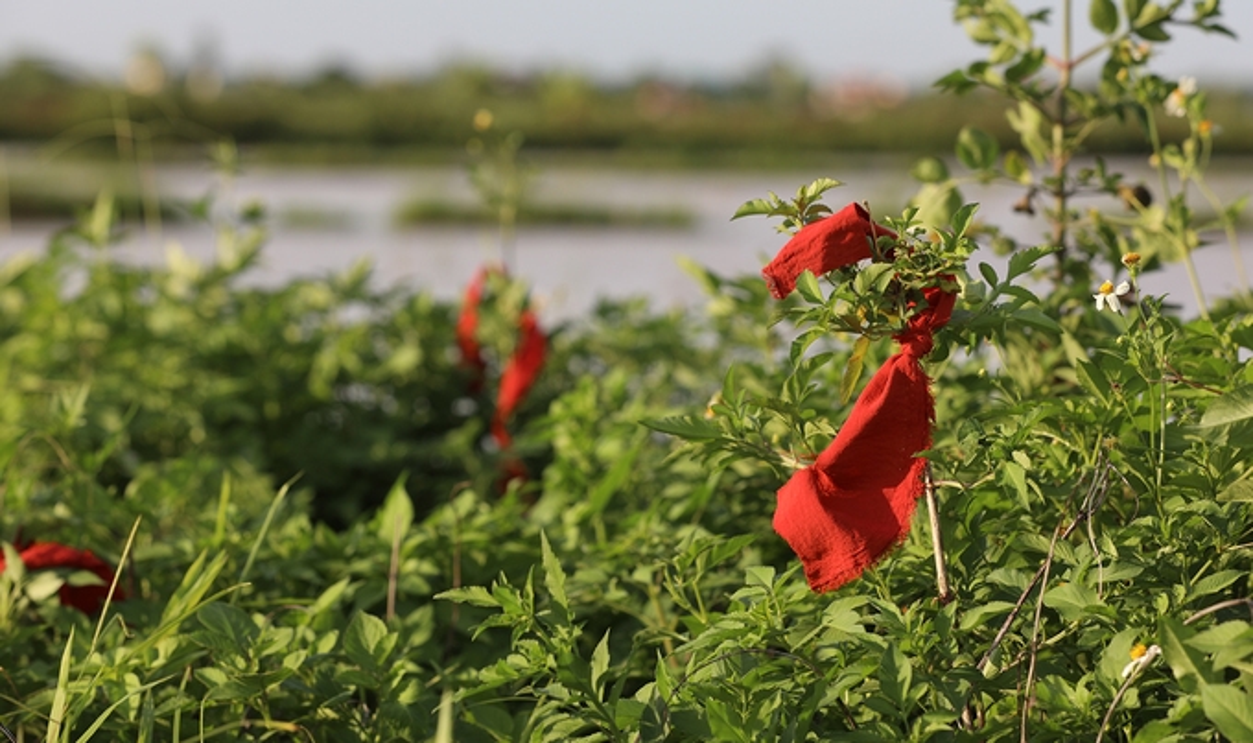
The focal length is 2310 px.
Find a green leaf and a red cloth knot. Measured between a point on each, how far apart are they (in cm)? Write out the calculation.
Green leaf: at (555, 577), depth ≈ 148.0 cm
Red cloth knot: at (870, 437), depth ≈ 147.1 cm
Gap across the image ≈ 22.0 cm
Depth gap = 148.0 - 147.1 = 0.9 cm
Straight-line distance = √(gap across the image² + depth gap²) = √(22.0² + 0.9²) = 22.0 cm
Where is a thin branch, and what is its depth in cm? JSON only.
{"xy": [936, 537], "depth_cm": 143.9}
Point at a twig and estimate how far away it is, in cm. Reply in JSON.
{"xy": [1042, 572], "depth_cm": 143.6}
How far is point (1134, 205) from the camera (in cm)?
199.0
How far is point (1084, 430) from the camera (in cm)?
153.8
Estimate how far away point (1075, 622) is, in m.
1.408
